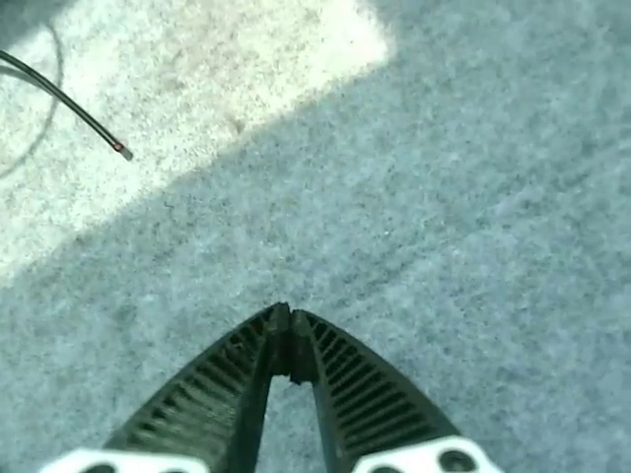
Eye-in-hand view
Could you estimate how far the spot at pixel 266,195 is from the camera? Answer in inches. Approximately 7 in.
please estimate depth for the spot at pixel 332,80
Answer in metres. Approximately 0.17 m.
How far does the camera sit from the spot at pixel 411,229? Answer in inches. Approximately 6 in.
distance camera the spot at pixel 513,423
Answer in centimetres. Approximately 13 cm.
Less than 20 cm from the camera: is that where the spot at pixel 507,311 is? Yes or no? Yes.
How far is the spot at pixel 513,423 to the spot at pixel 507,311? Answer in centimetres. Approximately 3 cm.
